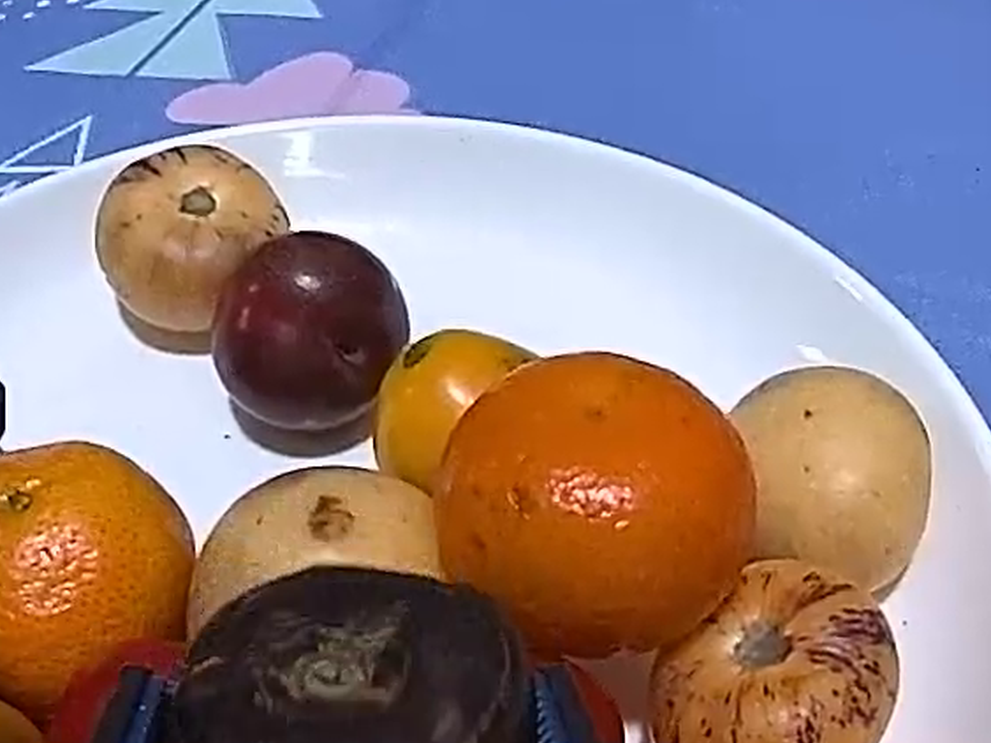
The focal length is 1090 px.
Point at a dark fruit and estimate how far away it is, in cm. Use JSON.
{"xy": [308, 312], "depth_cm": 20.5}
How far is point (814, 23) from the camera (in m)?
0.35
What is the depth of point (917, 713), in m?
0.15
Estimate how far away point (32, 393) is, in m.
0.24
